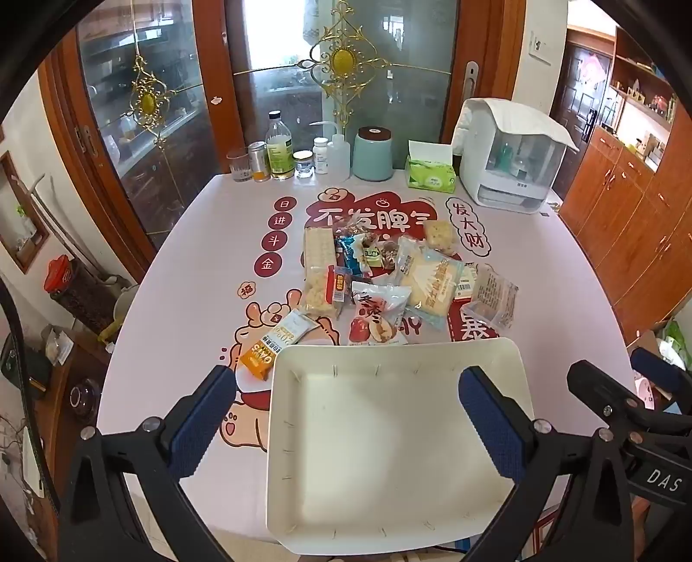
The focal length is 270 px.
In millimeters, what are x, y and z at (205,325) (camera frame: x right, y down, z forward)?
(-239, 56, 413)

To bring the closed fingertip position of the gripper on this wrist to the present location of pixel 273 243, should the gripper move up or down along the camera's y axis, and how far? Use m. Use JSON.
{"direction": "up", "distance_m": 0.136}

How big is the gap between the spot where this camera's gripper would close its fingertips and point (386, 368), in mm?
234

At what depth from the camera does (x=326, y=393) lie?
0.348m

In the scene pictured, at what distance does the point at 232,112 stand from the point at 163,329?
60.1 cm

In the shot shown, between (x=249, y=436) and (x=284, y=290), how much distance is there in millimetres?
249

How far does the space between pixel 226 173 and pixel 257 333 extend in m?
0.602

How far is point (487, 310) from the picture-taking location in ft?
1.279

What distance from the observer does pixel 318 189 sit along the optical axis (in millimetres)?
647

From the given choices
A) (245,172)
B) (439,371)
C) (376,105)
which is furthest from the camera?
(245,172)

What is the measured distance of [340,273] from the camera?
434 mm

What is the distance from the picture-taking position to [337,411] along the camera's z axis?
333mm

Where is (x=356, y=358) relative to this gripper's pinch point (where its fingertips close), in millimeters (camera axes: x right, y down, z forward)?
(15, 47, 195)

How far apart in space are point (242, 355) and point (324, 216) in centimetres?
35.0

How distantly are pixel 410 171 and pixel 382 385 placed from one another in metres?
0.531

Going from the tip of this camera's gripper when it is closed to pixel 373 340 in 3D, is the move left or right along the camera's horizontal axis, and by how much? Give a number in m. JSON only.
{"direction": "right", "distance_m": 0.042}

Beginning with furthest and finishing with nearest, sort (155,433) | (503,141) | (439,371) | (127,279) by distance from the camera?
1. (127,279)
2. (503,141)
3. (439,371)
4. (155,433)

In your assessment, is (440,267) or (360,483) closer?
(360,483)

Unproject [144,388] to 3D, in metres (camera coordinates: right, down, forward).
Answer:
(-0.339, 0.163, 0.335)

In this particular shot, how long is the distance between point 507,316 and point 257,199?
62.1 centimetres

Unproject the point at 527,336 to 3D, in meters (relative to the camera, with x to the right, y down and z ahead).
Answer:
(0.332, 0.079, 0.396)

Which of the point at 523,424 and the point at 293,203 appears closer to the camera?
the point at 523,424

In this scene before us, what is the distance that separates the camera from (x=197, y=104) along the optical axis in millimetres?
570

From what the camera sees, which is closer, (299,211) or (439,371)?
(439,371)

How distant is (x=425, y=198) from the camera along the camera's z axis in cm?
63.0

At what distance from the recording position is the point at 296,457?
291 mm

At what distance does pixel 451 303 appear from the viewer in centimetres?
44.0
